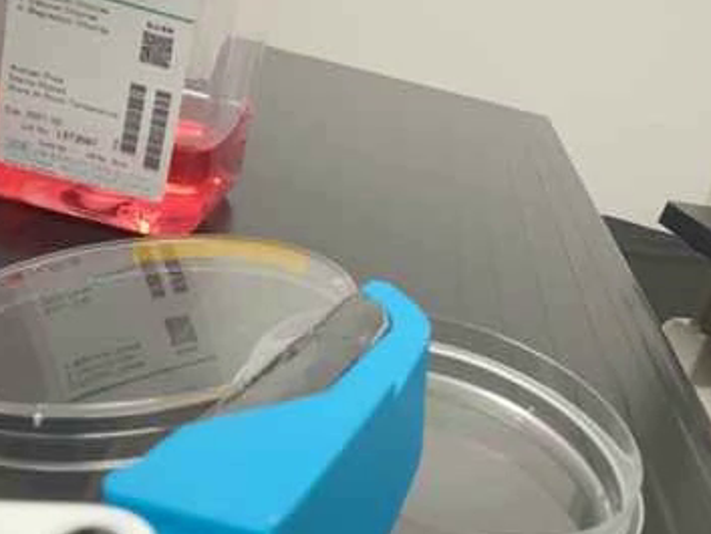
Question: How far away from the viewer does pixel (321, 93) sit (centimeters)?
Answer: ~55.9 cm

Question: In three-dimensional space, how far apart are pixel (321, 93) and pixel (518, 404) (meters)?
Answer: ~0.359 m

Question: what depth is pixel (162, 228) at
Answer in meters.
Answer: ~0.291 m

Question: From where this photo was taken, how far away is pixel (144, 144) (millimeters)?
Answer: ~278 mm

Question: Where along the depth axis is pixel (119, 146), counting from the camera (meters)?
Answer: ~0.279 m

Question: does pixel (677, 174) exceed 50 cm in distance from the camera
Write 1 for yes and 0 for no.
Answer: 1

